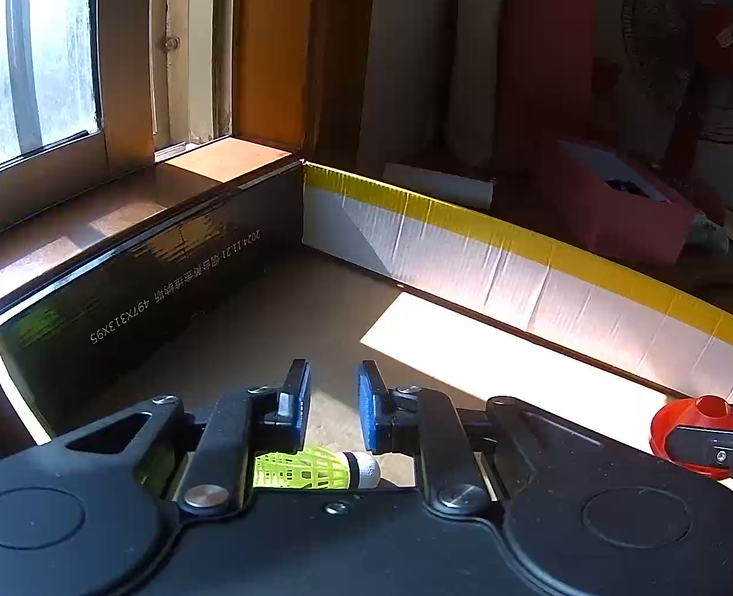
<question>How far does point 538,176 lie from the point of view of this shot, in centimetres? Answer in JSON.</question>
<answer>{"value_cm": 70.5}</answer>
<question>What is the depth separation between point 264,566 and point 554,355, the farther of the two, in centimetres? Answer in JSON.</question>
<answer>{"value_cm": 30.7}</answer>
<question>From the camera's point of view, how much farther is point 554,19 than point 430,212, in centimetres? Answer in JSON.</question>
<answer>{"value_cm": 19.1}</answer>
<question>Need depth of point 451,135 from the camera. Use centimetres. Answer in JSON.</question>
<answer>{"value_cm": 74.4}</answer>
<question>Please tell me the depth of point 109,205 as seen from the camera. Use centimetres. Answer in JSON.</question>
<answer>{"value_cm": 29.3}</answer>
